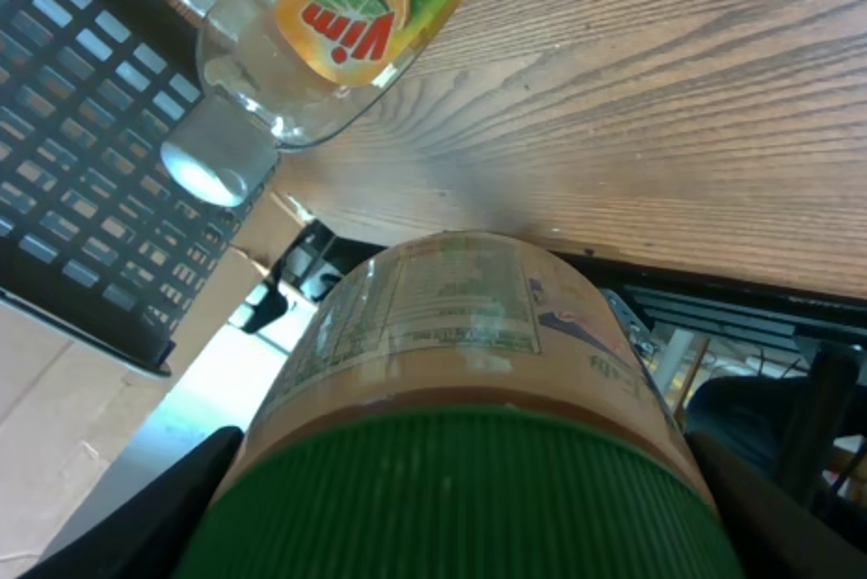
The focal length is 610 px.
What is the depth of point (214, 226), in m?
0.577
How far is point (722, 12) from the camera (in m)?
0.231
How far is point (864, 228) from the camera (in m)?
0.284
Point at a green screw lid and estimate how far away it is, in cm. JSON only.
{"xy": [445, 492], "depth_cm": 5.7}
